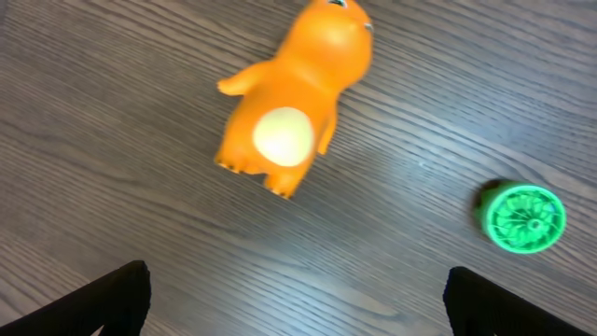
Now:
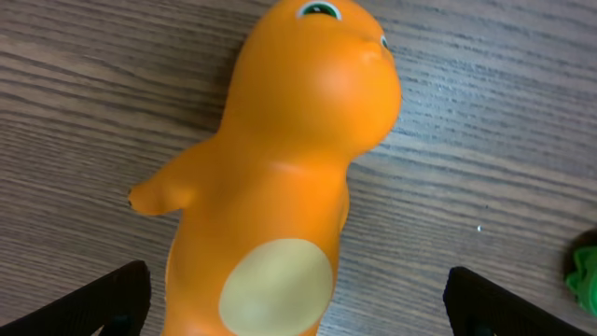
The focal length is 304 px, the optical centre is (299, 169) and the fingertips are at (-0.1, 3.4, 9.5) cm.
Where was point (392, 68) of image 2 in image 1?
[367, 36]
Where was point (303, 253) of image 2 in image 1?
[302, 119]
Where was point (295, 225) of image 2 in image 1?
[301, 104]
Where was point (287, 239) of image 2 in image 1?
[295, 109]
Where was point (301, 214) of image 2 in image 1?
[306, 100]
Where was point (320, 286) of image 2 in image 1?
[306, 141]
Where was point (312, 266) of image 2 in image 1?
[305, 127]
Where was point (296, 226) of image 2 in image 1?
[301, 105]
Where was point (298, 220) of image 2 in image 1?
[303, 103]
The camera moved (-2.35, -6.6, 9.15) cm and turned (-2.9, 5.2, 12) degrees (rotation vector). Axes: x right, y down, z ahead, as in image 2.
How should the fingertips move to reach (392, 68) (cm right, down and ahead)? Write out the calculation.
In image 1: (367, 36)
Lens distortion: small
With the camera's turn undone = (367, 36) rotated by (2.9, -5.2, -12) degrees = (309, 10)
Disparity in x = 309 − 392 = -83 px
Pixels from centre = 309 − 299 = 10 px
Depth = (focal length × move right − pixels from centre × move ahead) ÷ disparity = (304 × (-2.35) − 10 × 9.15) ÷ (-83) = (-714.4 − 91.5) ÷ (-83) = -805.9 ÷ (-83) = 9.7 cm
Right of the camera = (x − centre x) × depth ÷ focal length = (392 − 299) × 9.7 ÷ 304 = 3.0 cm
Down from the camera = (y − centre y) × depth ÷ focal length = (68 − 169) × 9.7 ÷ 304 = -3.2 cm
From the fingertips = (right, down, depth) − fingertips = (3.0, -3.2, 9.7) − (-0.1, 3.4, 9.5) = (3.1, -6.6, 0.2) cm
If I closed now, would that point be between the fingertips? no
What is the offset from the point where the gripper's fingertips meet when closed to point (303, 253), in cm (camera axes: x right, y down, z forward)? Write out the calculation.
In image 1: (302, 119)
Lens distortion: small
With the camera's turn undone = (302, 119) rotated by (2.9, -5.2, -12) degrees = (262, 106)
Disparity in y = 106 − 253 = -147 px
Pixels from centre = 106 − 169 = -63 px
Depth = (focal length × move down − pixels from centre × move ahead) ÷ disparity = (304 × (-6.6) − (-63) × 9.15) ÷ (-147) = (-2006.4 − (-576.45)) ÷ (-147) = -1429.95 ÷ (-147) = 9.7 cm
Right of the camera = (x − centre x) × depth ÷ focal length = (303 − 299) × 9.7 ÷ 304 = 0.1 cm
Down from the camera = (y − centre y) × depth ÷ focal length = (253 − 169) × 9.7 ÷ 304 = 2.7 cm
From the fingertips = (right, down, depth) − fingertips = (0.1, 2.7, 9.7) − (-0.1, 3.4, 9.5) = (0.2, -0.7, 0.2) cm
If I closed now, would that point be between the fingertips? yes
